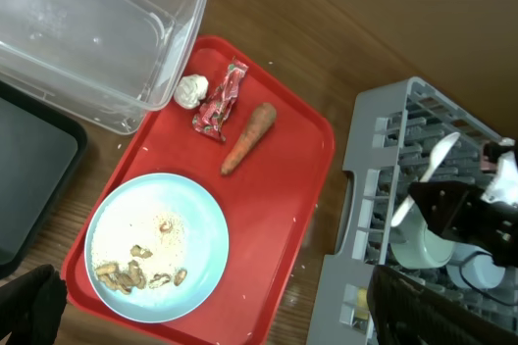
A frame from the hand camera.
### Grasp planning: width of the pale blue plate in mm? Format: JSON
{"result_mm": 183}

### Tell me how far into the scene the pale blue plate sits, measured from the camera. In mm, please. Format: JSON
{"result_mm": 413}

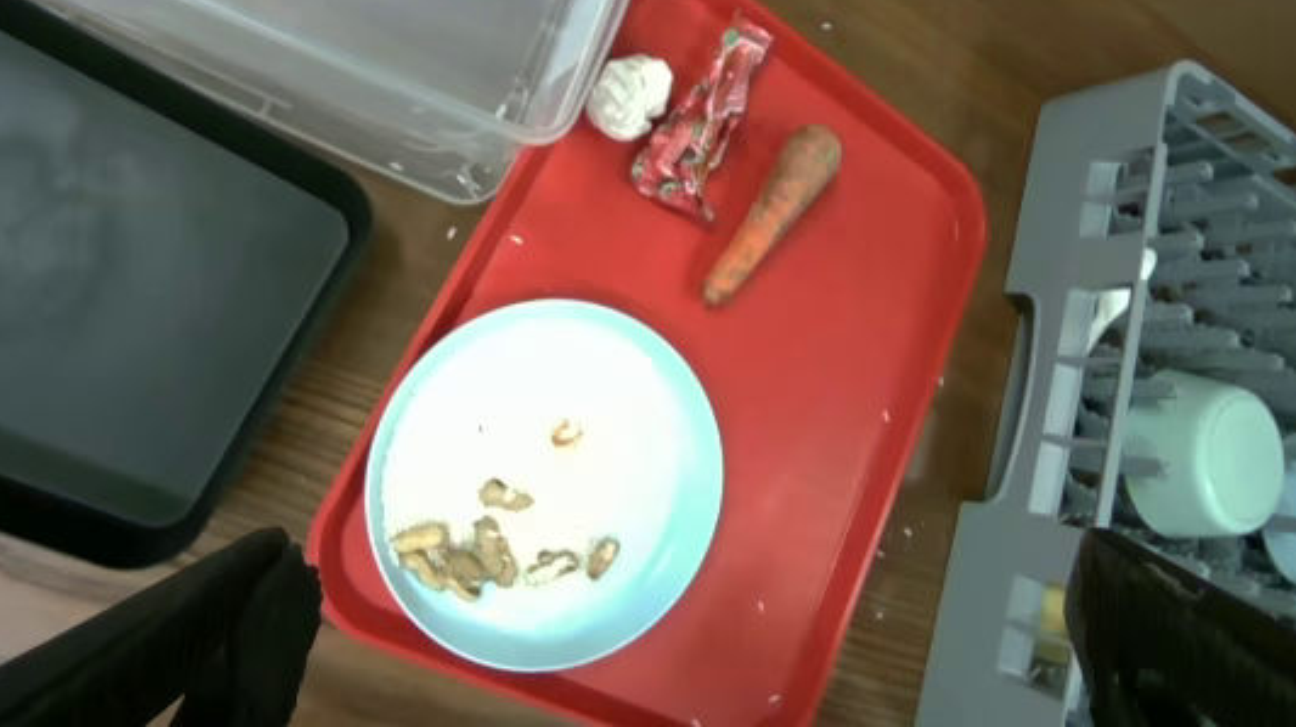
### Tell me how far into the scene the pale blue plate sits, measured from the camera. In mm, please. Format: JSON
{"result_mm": 397}

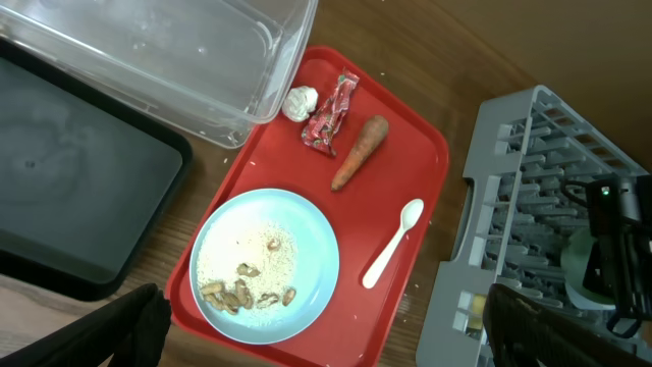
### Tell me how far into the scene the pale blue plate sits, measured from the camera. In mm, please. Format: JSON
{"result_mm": 414}

